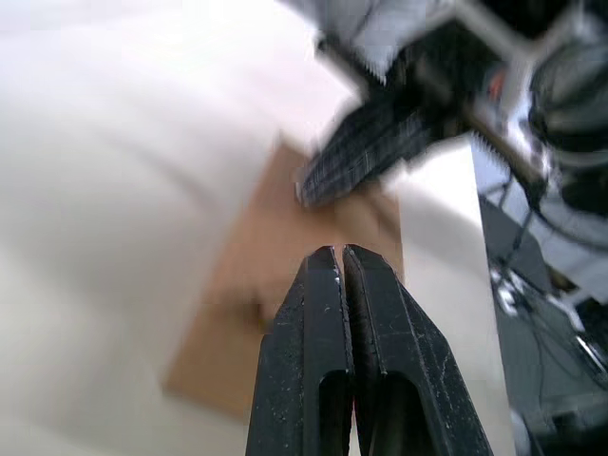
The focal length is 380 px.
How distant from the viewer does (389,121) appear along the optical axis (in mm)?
148

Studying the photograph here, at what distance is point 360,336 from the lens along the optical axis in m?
0.065

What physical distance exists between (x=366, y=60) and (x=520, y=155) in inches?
3.16

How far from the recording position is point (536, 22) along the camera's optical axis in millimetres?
138

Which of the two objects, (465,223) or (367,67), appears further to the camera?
(465,223)

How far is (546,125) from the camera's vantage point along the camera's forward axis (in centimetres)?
24.5

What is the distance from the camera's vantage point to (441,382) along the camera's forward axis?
57mm

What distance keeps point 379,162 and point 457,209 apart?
0.278 meters

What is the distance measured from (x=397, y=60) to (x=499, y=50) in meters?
0.039

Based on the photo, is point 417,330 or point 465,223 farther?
point 465,223

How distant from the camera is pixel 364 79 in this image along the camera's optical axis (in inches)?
6.78

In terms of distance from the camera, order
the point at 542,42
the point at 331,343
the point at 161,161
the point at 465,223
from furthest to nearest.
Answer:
the point at 465,223 > the point at 161,161 > the point at 542,42 > the point at 331,343

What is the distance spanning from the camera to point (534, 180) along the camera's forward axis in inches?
5.89

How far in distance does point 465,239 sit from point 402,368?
12.74 inches

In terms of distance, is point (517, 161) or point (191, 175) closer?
point (517, 161)

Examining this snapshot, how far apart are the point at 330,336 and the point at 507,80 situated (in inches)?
5.71

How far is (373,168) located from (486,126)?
5.1cm

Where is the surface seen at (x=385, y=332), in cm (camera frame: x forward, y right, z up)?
(6.1, 1.3, -1.7)

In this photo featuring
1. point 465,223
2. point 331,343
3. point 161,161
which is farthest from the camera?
point 465,223

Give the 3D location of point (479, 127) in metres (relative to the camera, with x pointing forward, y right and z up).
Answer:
(0.149, 0.070, 0.039)

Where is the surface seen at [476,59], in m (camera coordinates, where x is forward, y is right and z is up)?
(0.141, 0.065, 0.063)

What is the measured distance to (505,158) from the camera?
5.99 inches

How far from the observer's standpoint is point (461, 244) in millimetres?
340
